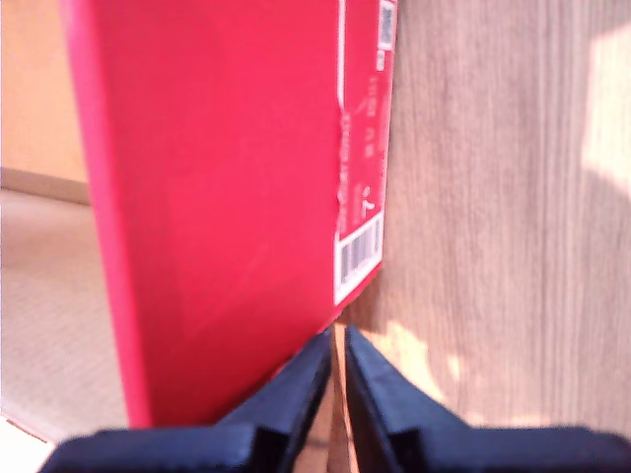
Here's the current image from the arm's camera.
Query: Find the depth of the point at (134,421). Give it in metres. Format: JSON
Result: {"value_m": 0.075}
Query: Find the depth of the box @ (228,197). Give it in metres. Format: JSON
Result: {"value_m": 0.084}
Query: Find the depth of the point at (428,112). Give it in metres. Format: JSON
Result: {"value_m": 0.155}
